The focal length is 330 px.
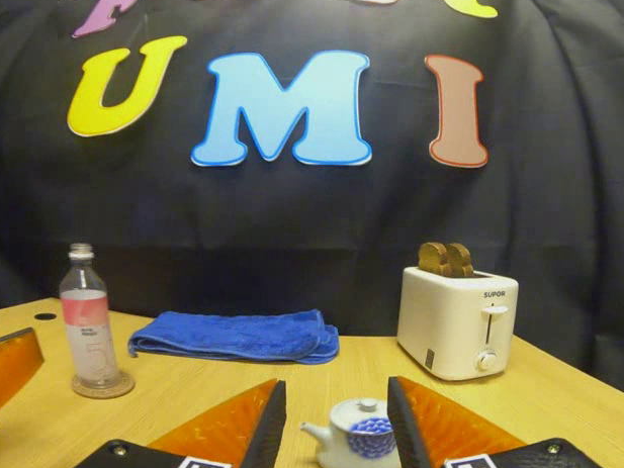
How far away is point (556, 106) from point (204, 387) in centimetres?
98.2

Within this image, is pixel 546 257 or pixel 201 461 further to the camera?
pixel 546 257

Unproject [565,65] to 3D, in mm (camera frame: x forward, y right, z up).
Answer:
(553, 664, 528)

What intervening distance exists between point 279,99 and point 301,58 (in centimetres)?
13.7

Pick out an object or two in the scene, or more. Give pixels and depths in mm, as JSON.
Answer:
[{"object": "teapot", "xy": [358, 443], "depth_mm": 194}, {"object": "bench", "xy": [575, 423], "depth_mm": 215}, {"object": "folded blue towel", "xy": [237, 337], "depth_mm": 515}, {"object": "white toaster", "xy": [457, 321], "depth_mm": 385}]

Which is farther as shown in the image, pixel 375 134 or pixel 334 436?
pixel 375 134

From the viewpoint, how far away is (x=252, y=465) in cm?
7.1

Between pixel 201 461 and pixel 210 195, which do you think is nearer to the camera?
pixel 201 461

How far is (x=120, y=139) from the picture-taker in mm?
608

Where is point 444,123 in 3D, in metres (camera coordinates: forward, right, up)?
(0.639, 0.289, 0.280)

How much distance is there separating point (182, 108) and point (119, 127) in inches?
6.14

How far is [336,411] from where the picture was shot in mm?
226

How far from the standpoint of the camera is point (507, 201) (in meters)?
0.641

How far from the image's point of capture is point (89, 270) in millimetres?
317

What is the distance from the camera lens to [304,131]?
2.051ft

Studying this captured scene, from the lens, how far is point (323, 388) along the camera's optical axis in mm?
394

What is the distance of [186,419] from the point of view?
28.7 centimetres

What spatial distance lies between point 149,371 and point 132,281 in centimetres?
29.8
